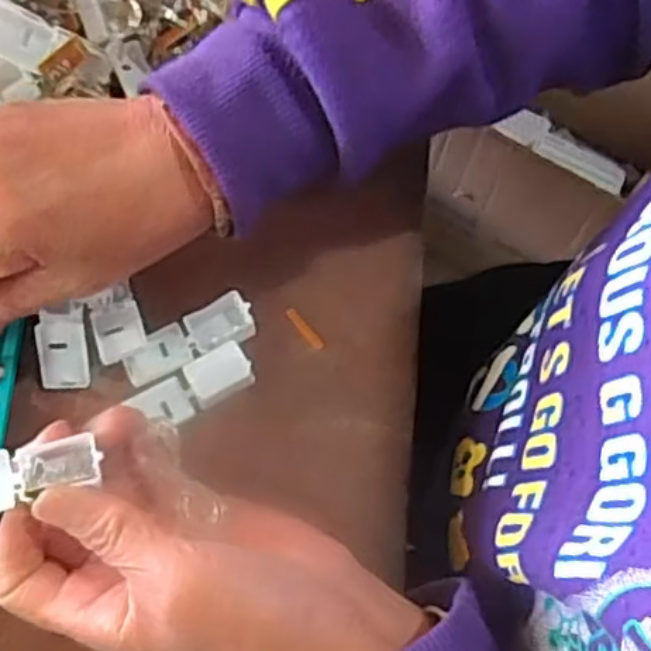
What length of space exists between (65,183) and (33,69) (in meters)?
0.10

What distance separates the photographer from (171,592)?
9.79 inches

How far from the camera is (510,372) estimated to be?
14.35 inches

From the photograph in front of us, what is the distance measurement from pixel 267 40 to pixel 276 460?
0.15 metres

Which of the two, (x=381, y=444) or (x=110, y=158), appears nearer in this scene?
(x=110, y=158)

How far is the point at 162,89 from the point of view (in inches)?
11.63

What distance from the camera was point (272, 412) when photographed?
1.105ft

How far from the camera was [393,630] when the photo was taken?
0.28 metres

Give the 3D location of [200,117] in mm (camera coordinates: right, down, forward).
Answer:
(-43, -69, 287)

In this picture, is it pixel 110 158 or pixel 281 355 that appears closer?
pixel 110 158

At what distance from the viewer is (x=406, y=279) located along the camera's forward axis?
1.197 ft

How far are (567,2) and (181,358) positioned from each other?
0.620 ft

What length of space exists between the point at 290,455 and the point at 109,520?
0.297 feet

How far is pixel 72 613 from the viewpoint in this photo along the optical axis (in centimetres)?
26.7

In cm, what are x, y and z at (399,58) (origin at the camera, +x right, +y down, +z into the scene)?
(2.4, -8.8, 29.6)

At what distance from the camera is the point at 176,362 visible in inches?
13.37

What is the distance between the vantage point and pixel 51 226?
28.0 centimetres

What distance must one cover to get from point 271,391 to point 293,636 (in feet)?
0.36

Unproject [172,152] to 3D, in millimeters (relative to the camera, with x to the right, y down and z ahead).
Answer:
(-52, -57, 288)

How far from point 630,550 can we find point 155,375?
0.615ft
